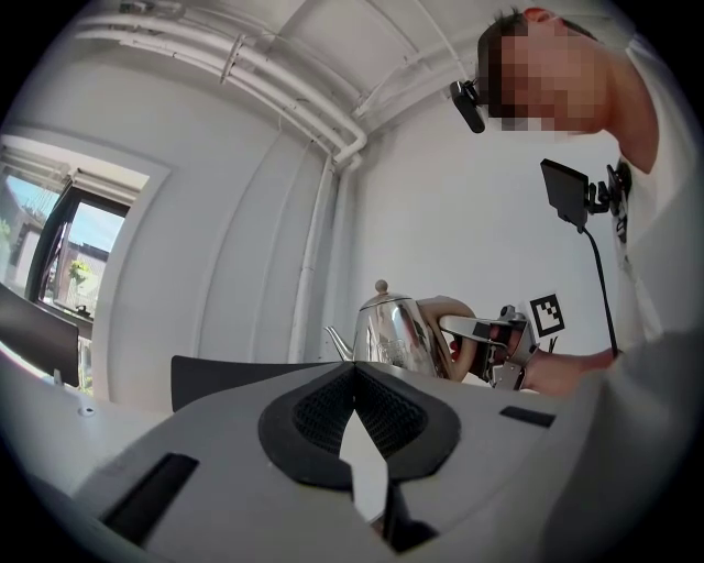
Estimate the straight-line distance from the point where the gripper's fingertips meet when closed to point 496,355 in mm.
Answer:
226

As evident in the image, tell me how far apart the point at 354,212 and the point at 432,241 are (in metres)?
0.92

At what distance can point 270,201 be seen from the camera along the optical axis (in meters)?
1.01

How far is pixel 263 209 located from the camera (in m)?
0.97

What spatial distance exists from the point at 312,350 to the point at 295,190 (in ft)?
3.89

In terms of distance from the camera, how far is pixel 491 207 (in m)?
0.77

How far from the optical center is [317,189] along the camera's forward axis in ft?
4.34

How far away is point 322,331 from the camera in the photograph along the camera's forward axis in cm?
109.0

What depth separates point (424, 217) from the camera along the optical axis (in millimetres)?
1087

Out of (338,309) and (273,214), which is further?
(338,309)

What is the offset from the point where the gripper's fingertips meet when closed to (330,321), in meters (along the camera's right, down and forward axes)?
(-0.164, 0.221, 0.998)

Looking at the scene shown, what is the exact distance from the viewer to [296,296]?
106.9 centimetres

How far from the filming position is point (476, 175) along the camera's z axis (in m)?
0.85

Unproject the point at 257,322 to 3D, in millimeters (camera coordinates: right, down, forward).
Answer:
(-549, 238, 864)

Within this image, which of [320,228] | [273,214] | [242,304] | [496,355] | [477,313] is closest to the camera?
[496,355]

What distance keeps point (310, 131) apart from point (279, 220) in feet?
3.13

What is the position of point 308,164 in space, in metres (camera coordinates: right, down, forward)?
(-0.403, -1.055, 1.284)

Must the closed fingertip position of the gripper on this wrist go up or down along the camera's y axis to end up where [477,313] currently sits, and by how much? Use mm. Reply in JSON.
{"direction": "down", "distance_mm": 114}

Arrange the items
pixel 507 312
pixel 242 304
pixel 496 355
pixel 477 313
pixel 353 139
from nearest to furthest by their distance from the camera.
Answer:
pixel 496 355 < pixel 507 312 < pixel 477 313 < pixel 242 304 < pixel 353 139

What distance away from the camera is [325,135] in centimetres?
120.0

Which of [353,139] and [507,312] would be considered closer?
[507,312]

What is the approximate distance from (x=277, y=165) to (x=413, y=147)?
125.3 centimetres

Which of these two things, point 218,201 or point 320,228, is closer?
point 218,201

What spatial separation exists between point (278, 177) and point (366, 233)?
2.802 ft

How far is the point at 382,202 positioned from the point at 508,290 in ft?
3.91

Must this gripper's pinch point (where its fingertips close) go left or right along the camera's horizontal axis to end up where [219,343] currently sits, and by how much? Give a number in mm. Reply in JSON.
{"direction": "left", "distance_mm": 702}

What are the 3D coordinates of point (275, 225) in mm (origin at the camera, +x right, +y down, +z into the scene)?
(-522, -374, 1023)
